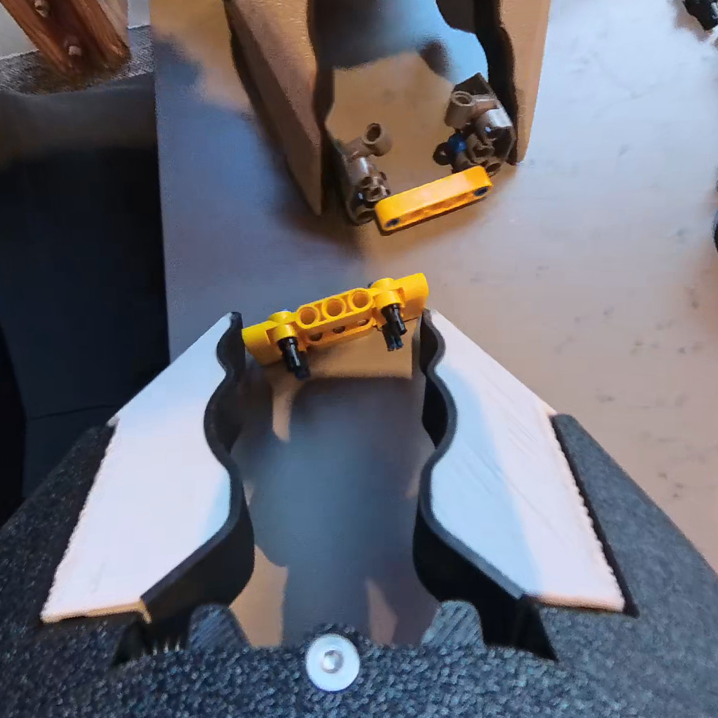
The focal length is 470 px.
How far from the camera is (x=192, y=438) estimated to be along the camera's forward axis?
3.38 inches

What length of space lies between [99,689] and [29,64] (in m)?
1.488

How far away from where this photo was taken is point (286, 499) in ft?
0.480

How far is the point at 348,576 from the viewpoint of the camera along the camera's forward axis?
0.458ft

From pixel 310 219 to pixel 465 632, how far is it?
14.5cm

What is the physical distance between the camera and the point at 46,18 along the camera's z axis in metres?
0.947

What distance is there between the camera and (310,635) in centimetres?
13.4

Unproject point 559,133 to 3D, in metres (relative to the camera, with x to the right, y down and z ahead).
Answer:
(0.072, -0.082, 0.175)

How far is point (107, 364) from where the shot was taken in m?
0.268

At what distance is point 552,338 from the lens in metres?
0.155

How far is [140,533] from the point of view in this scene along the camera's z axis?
68 millimetres

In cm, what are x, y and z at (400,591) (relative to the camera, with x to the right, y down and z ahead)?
(1.2, 6.9, 13.8)

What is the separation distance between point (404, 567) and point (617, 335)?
100mm

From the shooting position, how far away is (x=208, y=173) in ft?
0.587

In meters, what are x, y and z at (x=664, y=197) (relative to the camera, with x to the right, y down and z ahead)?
(0.104, -0.055, 0.166)

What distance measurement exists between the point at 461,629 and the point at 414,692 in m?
0.012

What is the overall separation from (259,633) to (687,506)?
131mm
